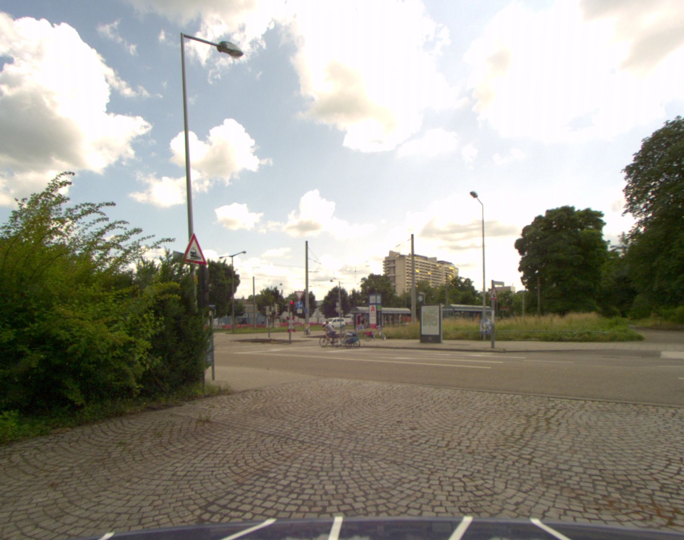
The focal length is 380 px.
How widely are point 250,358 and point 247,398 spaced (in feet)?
28.4

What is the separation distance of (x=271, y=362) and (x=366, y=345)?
11.3 m

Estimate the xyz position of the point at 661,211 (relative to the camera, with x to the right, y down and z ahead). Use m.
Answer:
(27.44, -4.83, 34.18)

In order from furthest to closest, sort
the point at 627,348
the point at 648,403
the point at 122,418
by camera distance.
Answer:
the point at 627,348
the point at 648,403
the point at 122,418

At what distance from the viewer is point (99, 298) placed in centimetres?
655

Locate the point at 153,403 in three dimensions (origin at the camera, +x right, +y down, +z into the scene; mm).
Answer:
(-3641, 2561, 7026)

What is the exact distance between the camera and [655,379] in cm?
951

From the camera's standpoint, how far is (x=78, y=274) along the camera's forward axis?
651 centimetres

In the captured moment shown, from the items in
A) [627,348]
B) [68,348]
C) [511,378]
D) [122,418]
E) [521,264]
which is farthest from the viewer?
[521,264]

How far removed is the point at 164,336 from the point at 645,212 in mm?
43543

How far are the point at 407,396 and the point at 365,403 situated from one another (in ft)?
3.79

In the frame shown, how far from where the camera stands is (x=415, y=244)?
117 ft

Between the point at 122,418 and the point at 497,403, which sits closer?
the point at 122,418

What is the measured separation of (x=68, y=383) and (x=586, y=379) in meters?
11.7

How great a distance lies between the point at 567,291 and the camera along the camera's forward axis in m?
68.4

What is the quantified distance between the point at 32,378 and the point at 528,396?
29.9 feet

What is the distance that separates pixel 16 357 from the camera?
5.64m

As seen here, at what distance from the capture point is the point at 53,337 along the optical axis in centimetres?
542

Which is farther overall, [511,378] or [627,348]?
[627,348]

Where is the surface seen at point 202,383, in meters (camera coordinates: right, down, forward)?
(-3.07, 2.49, 8.05)

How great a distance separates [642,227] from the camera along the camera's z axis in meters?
36.2

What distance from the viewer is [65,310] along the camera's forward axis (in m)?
5.98

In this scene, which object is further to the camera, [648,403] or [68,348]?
[648,403]
